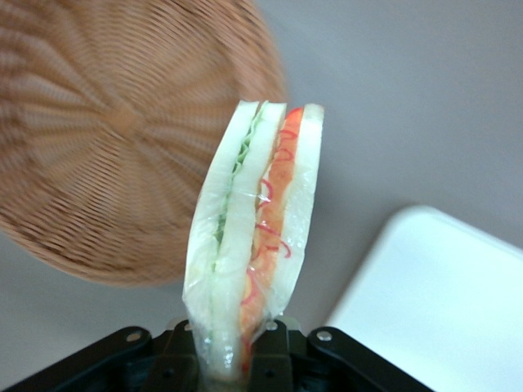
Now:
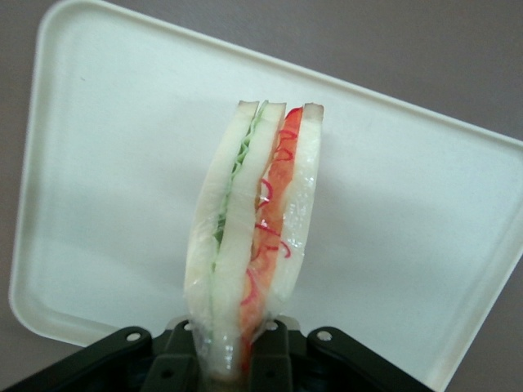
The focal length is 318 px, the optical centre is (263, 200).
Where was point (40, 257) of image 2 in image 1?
hidden
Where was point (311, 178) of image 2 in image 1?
moved
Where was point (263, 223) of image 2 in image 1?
moved
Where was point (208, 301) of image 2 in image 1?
moved
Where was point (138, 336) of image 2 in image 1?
on the gripper
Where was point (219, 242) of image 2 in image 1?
moved
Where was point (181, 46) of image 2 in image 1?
[475, 236]
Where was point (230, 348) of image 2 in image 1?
moved
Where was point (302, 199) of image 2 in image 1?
moved
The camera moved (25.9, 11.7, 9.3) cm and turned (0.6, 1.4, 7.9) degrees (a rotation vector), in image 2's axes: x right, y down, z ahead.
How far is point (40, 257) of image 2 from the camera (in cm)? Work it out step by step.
Same point in image 1: hidden, so can't triangulate
Depth by eye ≈ 26.1 cm
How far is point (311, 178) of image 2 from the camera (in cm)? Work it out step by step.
Same point in image 1: it moved, so can't triangulate
Depth by eye ≈ 13.4 cm
